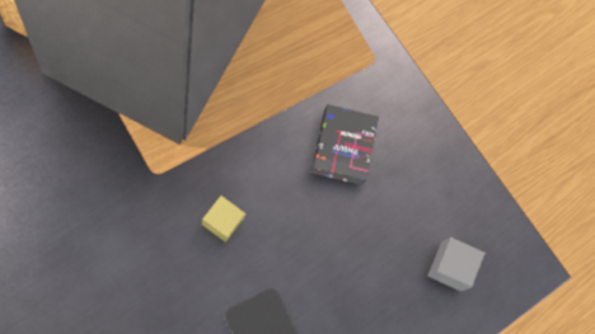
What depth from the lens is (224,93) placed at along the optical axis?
4.080ft

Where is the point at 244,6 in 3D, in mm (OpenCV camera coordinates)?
(-60, -182, 1113)

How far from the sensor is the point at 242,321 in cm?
117.4

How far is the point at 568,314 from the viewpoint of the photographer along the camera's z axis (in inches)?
79.93

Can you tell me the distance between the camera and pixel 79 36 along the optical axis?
1003 mm

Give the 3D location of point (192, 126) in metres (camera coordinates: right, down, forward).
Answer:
(-0.130, -0.050, 1.217)

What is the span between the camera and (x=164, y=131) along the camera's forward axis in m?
1.193

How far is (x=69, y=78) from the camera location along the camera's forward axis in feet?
3.868

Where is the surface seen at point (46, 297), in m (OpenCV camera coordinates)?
(-0.295, 0.154, 1.160)

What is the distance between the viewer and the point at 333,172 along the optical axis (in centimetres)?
121.0

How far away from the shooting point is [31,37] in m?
1.095

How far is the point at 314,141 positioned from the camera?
124.6cm
